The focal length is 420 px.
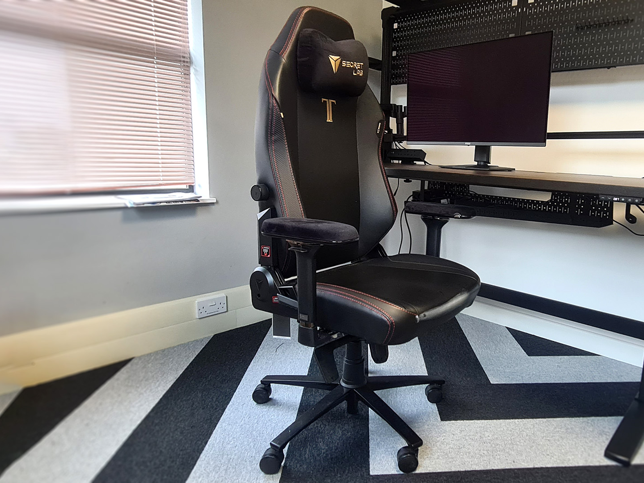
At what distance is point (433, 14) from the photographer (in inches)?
83.6

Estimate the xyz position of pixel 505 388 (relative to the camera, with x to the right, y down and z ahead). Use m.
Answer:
(0.72, 0.58, 1.67)

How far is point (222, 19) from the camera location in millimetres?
1727

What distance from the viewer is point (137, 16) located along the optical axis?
45 centimetres

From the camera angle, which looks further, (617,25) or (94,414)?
(617,25)

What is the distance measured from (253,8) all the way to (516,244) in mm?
1723

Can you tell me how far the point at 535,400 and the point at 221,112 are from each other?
160 cm

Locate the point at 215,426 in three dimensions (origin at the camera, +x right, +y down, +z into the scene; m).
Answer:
(-0.33, 0.57, 1.29)

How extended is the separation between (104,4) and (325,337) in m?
0.98

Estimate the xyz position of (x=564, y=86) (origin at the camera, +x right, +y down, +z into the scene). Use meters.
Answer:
(1.03, -0.66, 1.81)

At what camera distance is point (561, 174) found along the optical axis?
67.6 inches

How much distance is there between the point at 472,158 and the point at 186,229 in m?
1.98

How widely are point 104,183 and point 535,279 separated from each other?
2.14m

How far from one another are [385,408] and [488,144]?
1.20 m

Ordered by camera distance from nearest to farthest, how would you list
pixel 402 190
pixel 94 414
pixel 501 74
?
pixel 94 414 < pixel 501 74 < pixel 402 190

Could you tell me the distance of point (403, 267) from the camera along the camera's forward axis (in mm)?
1465

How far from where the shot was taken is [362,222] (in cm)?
154

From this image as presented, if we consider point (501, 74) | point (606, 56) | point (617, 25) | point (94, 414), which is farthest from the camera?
point (501, 74)

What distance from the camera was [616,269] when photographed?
1787mm

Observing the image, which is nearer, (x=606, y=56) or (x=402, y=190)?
(x=606, y=56)

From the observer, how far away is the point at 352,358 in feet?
4.80

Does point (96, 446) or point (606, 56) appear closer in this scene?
point (96, 446)

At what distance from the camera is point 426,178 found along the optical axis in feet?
6.08
